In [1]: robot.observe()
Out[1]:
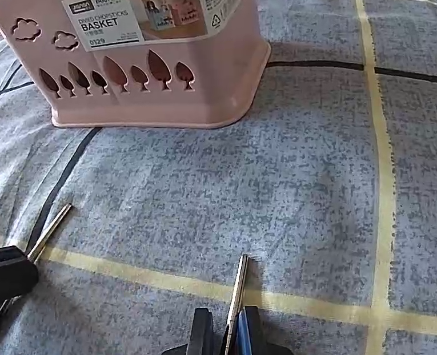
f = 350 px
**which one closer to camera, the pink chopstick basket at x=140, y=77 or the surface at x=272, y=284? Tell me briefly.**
The surface at x=272, y=284 is the nearer one.

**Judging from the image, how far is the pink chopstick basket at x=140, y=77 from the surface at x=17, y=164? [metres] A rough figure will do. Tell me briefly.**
Close to 0.10 m.

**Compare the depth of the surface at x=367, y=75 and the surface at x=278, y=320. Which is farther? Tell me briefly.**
The surface at x=367, y=75 is further.

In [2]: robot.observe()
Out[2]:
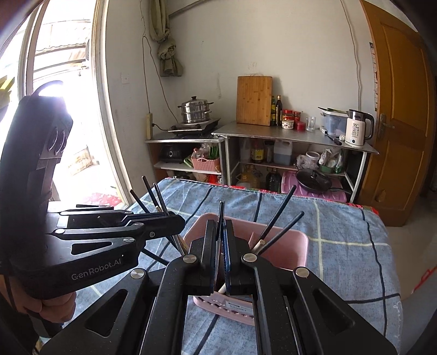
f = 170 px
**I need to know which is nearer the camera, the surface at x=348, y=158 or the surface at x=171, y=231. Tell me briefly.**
Closer: the surface at x=171, y=231

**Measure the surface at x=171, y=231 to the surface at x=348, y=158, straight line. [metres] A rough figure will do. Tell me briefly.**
Around 1.56 m, point to point.

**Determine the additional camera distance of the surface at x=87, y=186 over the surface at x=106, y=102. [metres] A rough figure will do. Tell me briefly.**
Something like 1.30 m.

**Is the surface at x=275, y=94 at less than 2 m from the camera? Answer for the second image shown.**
yes

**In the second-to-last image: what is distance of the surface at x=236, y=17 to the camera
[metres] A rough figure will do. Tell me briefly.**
Approximately 0.18 m.

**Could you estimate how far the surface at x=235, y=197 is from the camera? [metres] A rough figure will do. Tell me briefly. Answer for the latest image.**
0.49 m from the camera.

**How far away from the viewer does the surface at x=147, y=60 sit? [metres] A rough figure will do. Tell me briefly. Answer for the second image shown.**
Depth: 1.12 m.

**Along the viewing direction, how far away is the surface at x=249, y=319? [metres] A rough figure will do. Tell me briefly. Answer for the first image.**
Somewhere near 0.11 m.

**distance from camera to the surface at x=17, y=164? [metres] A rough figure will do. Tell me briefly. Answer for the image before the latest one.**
Depth: 0.21 m.

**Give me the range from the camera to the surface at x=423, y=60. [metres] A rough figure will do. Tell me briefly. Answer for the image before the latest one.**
I'd estimate 0.20 m.

